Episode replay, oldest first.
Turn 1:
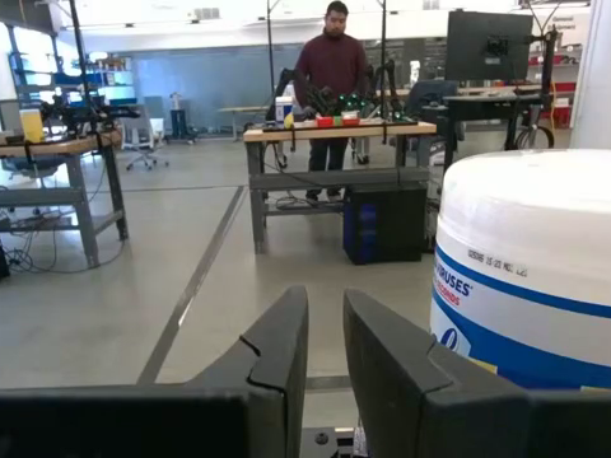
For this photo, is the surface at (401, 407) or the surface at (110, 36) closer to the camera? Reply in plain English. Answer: Should be the surface at (401, 407).
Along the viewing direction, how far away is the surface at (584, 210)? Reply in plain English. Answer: The depth is 0.12 metres.
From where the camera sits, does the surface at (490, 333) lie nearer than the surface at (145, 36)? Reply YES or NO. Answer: YES
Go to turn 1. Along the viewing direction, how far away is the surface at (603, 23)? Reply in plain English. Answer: I'd say 3.09 metres.
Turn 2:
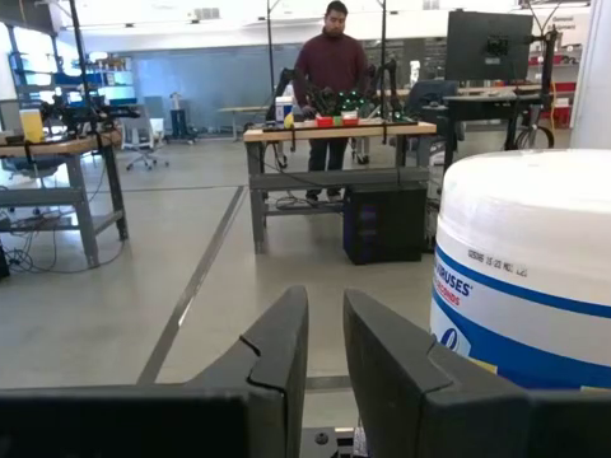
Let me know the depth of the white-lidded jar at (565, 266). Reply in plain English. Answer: About 0.12 metres.
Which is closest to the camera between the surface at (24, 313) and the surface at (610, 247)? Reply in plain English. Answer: The surface at (610, 247), it seems.
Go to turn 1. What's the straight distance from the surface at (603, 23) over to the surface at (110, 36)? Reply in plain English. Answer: 4.97 metres
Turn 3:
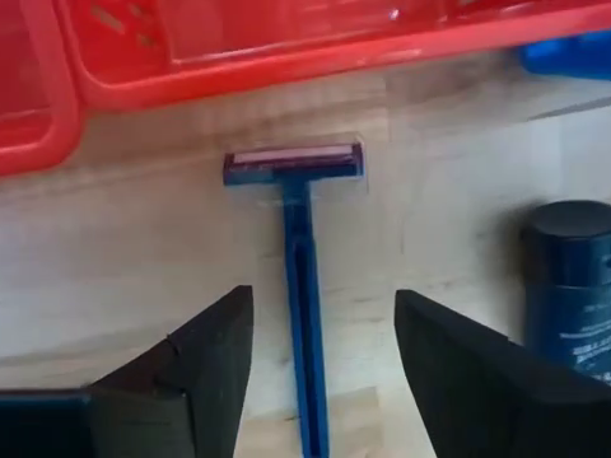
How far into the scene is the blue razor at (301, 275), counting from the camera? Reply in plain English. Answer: 0.14 metres or so.
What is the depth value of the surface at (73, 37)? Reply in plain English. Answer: It's roughly 0.07 metres from the lens.
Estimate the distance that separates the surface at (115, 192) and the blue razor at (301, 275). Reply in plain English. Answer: It's about 0.06 metres.
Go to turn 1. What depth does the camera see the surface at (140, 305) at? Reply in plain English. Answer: Looks like 2.05 metres.
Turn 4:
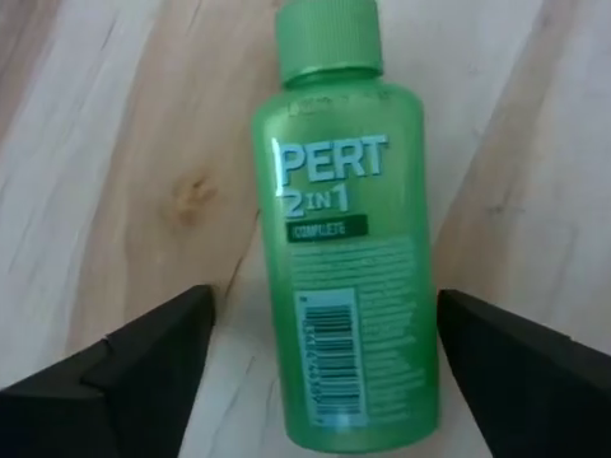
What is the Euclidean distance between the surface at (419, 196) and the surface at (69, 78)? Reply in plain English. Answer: ~0.08 metres
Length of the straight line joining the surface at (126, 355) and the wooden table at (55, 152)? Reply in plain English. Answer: My estimate is 0.06 metres.
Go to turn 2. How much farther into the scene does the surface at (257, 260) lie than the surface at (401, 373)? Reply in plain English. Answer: My estimate is 2.53 metres.
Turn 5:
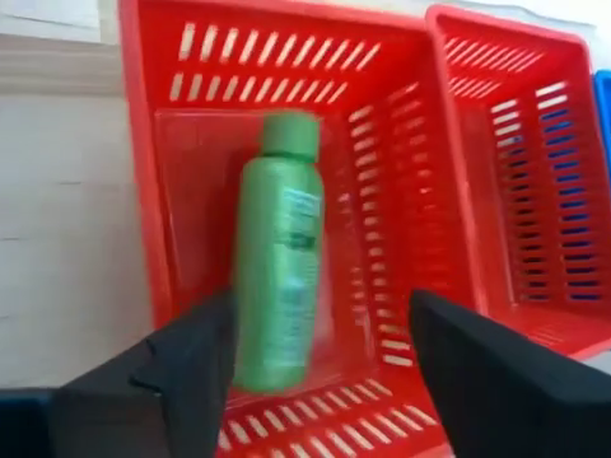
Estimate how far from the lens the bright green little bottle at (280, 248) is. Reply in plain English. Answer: It's 0.14 metres away.
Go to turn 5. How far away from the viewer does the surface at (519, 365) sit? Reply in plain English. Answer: Estimated at 0.07 metres.
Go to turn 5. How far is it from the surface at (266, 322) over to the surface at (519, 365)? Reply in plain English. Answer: 0.09 metres
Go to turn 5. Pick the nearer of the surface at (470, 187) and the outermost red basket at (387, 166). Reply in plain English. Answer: That's the outermost red basket at (387, 166).
